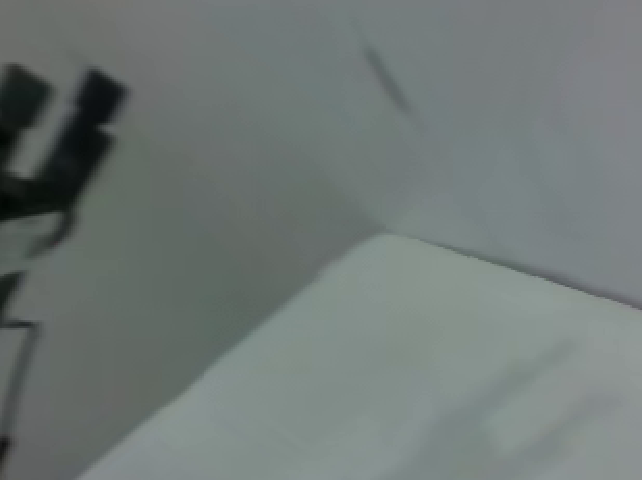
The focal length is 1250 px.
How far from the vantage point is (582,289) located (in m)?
0.69

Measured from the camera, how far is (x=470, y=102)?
0.63m

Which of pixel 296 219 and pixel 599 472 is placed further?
pixel 296 219

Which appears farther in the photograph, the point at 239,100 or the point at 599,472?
the point at 239,100

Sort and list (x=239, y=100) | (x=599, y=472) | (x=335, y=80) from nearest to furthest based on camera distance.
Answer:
1. (x=599, y=472)
2. (x=335, y=80)
3. (x=239, y=100)

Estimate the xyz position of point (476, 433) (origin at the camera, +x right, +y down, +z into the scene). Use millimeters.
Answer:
(81, 101, 655)

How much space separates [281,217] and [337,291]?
0.19 m

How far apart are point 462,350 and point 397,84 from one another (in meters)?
0.16

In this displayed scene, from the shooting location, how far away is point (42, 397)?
1134 mm

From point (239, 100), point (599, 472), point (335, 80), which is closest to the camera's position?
point (599, 472)

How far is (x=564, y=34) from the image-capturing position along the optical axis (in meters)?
0.51

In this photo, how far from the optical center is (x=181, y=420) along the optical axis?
89.1cm

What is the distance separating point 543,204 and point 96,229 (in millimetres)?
573

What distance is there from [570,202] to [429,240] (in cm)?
24.7

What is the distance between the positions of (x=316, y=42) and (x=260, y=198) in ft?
1.09

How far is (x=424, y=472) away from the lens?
65.7cm

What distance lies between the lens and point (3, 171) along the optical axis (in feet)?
1.83

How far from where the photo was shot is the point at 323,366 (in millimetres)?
827

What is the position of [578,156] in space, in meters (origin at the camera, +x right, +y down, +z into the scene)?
(0.118, -0.038, 0.576)

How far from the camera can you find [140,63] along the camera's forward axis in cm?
111.4

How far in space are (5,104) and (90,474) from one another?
427 mm

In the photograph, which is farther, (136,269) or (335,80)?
(136,269)

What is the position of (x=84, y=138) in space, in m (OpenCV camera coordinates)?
(-0.115, -0.049, 0.614)
